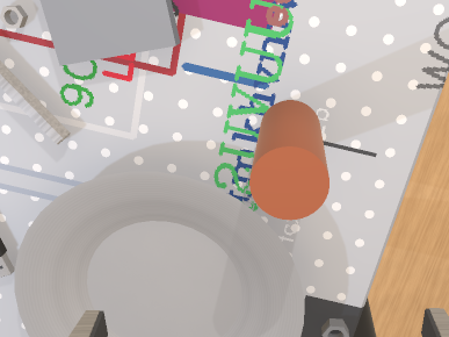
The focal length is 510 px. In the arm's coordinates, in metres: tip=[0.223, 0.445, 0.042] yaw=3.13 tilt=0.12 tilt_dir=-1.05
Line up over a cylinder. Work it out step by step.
Cylinder: at (289, 162)
Going straight down, the gripper lands at: (274, 193)
Offset right in the image ≈ 0.005 m
Offset up in the image ≈ 0.012 m
Image right, in the arm's axes = (cos(yaw), sin(yaw)) = (cos(3.13), sin(3.13)) = (-1.000, 0.012)
Image up, in the arm's axes = (-sin(yaw), cos(yaw)) = (-0.012, -1.000)
Move = offset right * image right + offset up * image up = 0.005 * (-1.000, 0.012) + 0.012 * (-0.012, -1.000) = (-0.005, -0.012) m
Goal = tip + move = (0.223, 0.445) + (-0.005, -0.012) = (0.218, 0.433) m
Length of the move = sqrt((-0.005)^2 + (-0.012)^2) = 0.013 m
Lined up before moving (within 0.02 m)? 0.013 < 0.02, so yes
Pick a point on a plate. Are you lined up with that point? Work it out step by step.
Plate: at (163, 292)
Going straight down, the gripper lands at: (274, 193)
Offset right in the image ≈ -0.063 m
Offset up in the image ≈ -0.089 m
Image right, in the arm's axes = (cos(yaw), sin(yaw)) = (cos(3.13), sin(3.13)) = (-1.000, 0.012)
Image up, in the arm's axes = (-sin(yaw), cos(yaw)) = (-0.012, -1.000)
Move = offset right * image right + offset up * image up = -0.063 * (-1.000, 0.012) + (-0.089) * (-0.012, -1.000) = (0.064, 0.088) m
Goal = tip + move = (0.223, 0.445) + (0.064, 0.088) = (0.287, 0.533) m
Length of the move = sqrt(0.064^2 + 0.088^2) = 0.109 m
Lined up (within 0.02 m)? 0.109 >= 0.02, so no
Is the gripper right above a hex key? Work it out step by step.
Hex key: at (8, 83)
Going straight down, the gripper lands at: (274, 193)
Offset right in the image ≈ -0.126 m
Offset up in the image ≈ 0.028 m
Image right, in the arm's axes = (cos(yaw), sin(yaw)) = (cos(3.13), sin(3.13)) = (-1.000, 0.012)
Image up, in the arm's axes = (-sin(yaw), cos(yaw)) = (-0.012, -1.000)
Move = offset right * image right + offset up * image up = -0.126 * (-1.000, 0.012) + 0.028 * (-0.012, -1.000) = (0.126, -0.030) m
Goal = tip + move = (0.223, 0.445) + (0.126, -0.030) = (0.349, 0.415) m
Length of the move = sqrt(0.126^2 + (-0.030)^2) = 0.130 m
Lined up (within 0.02 m)? 0.130 >= 0.02, so no
